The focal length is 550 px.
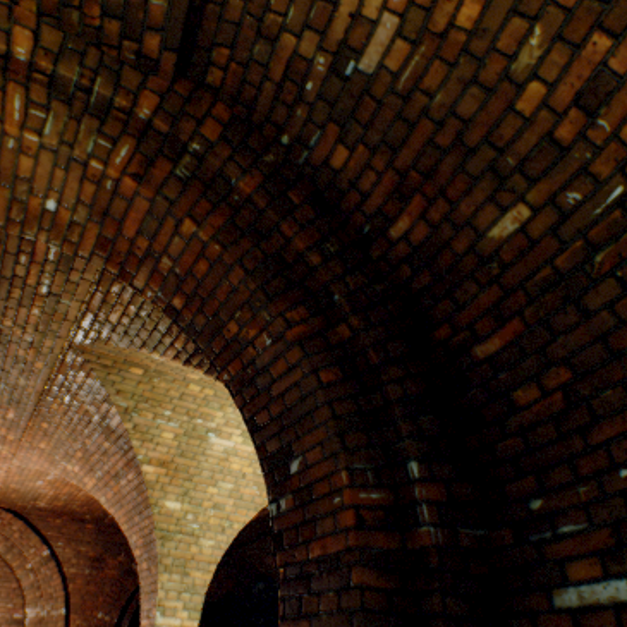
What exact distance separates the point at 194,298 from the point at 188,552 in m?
4.29

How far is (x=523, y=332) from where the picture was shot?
100 inches

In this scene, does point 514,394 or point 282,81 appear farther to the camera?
point 282,81

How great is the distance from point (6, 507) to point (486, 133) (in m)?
10.7

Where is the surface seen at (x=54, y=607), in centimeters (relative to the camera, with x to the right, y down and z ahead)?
(-489, 553, 915)

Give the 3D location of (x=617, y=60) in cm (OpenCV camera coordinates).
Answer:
(96, -79, 208)

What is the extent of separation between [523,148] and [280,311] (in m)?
1.21

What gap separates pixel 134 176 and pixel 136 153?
0.13 meters

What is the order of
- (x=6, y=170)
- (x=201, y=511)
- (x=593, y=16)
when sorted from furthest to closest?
(x=201, y=511)
(x=6, y=170)
(x=593, y=16)

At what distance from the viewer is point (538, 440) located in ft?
8.06

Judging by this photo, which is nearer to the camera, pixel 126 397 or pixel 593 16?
pixel 593 16

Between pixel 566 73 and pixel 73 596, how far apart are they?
1115 cm

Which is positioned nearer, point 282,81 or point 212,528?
point 282,81

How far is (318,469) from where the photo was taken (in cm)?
263

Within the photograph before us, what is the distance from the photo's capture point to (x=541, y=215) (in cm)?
241

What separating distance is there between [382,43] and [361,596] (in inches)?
92.1

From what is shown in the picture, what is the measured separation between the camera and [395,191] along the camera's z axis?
287 centimetres

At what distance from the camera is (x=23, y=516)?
32.1ft

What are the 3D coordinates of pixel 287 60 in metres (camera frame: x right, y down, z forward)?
(-0.15, -1.15, 2.78)

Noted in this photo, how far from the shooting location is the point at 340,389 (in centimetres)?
271

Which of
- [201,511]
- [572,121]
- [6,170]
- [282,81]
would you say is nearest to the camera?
[572,121]

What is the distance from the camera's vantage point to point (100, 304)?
4.43 m

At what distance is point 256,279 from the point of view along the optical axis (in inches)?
109
